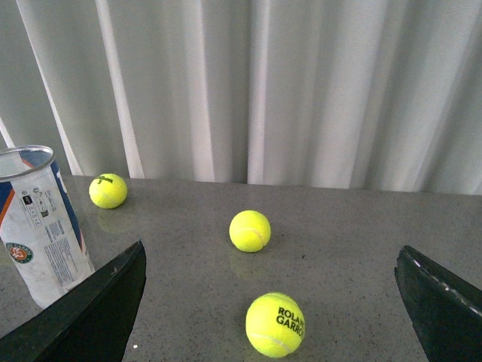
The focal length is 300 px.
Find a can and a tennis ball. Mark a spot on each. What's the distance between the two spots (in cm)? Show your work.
Can: at (41, 235), depth ≈ 32.2 cm
Tennis ball: at (275, 320), depth ≈ 32.0 cm
Difference in the image plane ≈ 26.9 cm
Depth difference = 32.2 − 32.0 = 0.2 cm
Total distance = √(difference in the image plane² + depth difference²) = √(26.9² + 0.2²) = 26.9 cm
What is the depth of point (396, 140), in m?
0.649
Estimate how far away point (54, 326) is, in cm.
6.3
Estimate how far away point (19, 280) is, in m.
0.445
